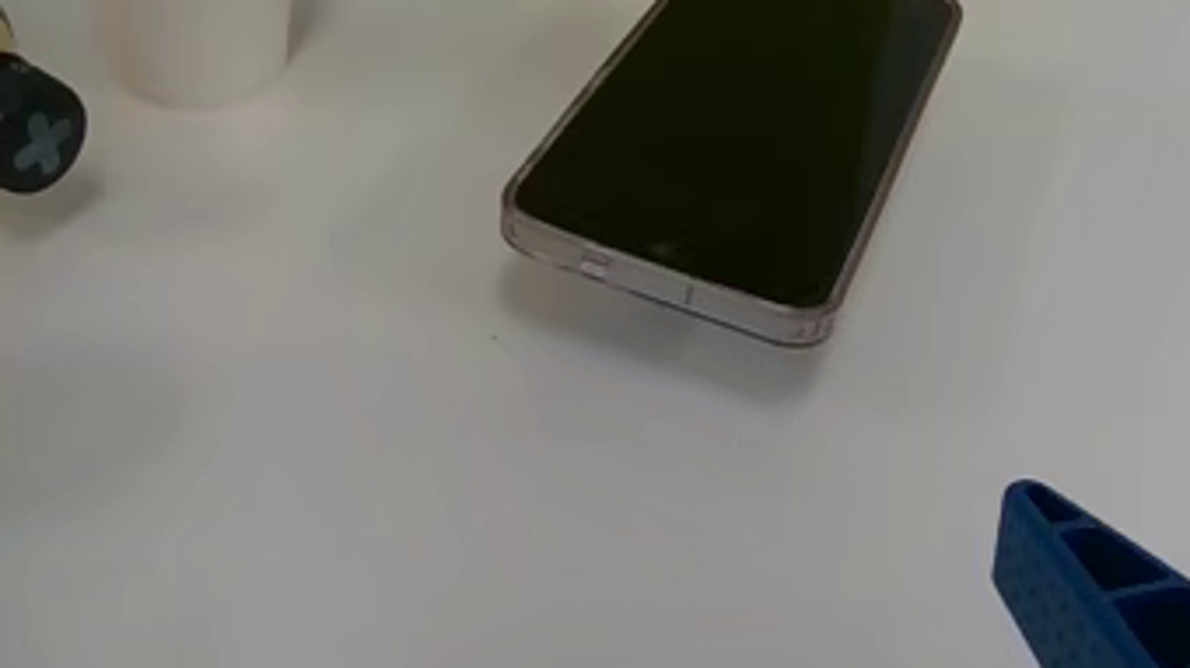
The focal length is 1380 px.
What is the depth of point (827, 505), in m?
0.295
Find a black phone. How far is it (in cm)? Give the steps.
Position in the image: (750, 141)
Opposite edges: (603, 68), (891, 188)
Span in the image = sqrt((891 - 603)^2 + (188 - 68)^2) = 312 px
Actual span: about 8.0 cm
Distance = focal length * actual span / span in the image = 1380 * 8.0 / 312 = 35.4 cm
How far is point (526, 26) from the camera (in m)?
0.456
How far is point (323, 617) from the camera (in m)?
0.266
